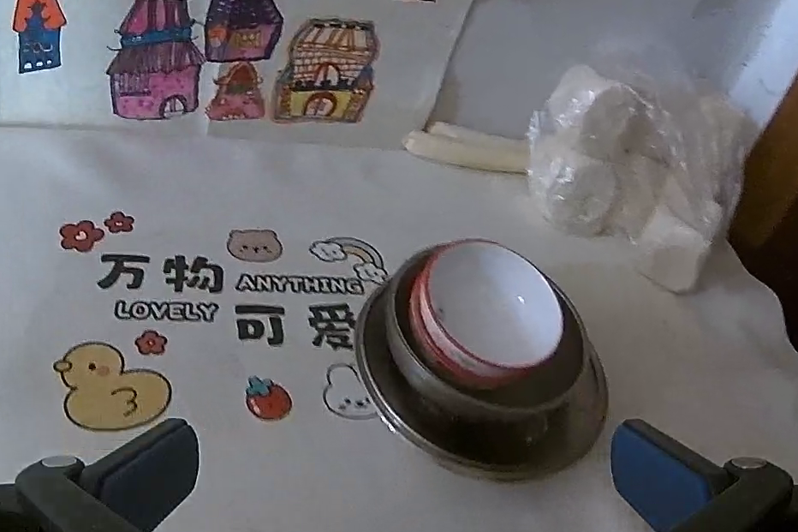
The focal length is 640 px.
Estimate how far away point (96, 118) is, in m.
0.503
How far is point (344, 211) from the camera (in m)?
0.521
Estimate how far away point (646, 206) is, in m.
0.542
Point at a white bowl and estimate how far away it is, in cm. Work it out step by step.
Location: (494, 309)
Opposite edges: (428, 263), (552, 353)
Size in pixels = sqrt((552 - 428)^2 + (353 - 263)^2) = 153 px
Actual size: about 9.1 cm
Distance = focal length * actual size / size in pixels = 640 * 9.1 / 153 = 38.1 cm
